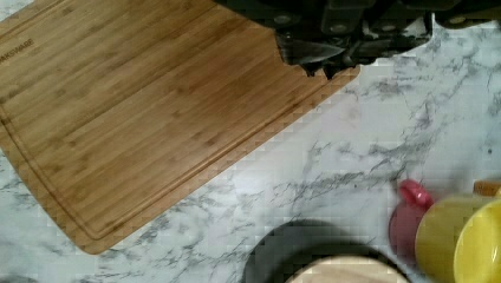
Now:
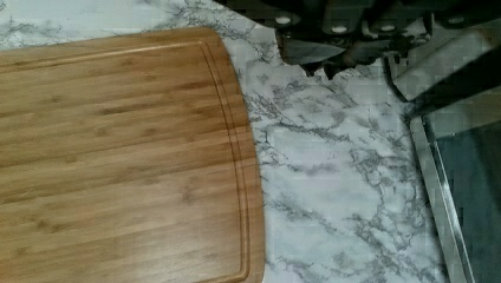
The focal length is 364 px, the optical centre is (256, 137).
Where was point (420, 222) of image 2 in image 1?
out of view
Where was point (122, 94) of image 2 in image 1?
out of view
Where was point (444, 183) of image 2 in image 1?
out of view
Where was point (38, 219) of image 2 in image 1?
[174, 89]
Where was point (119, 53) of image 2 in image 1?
out of view
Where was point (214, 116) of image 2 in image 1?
out of view
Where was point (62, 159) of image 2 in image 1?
[168, 38]
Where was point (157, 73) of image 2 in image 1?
out of view
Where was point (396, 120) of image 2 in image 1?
out of view
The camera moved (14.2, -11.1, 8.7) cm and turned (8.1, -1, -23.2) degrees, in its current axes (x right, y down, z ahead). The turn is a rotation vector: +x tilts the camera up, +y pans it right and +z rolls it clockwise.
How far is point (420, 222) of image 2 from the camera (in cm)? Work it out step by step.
Same point in image 1: out of view, so can't triangulate
Estimated depth: about 42.1 cm
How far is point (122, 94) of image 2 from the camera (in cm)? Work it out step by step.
Same point in image 1: out of view, so can't triangulate
Estimated depth: about 39.0 cm
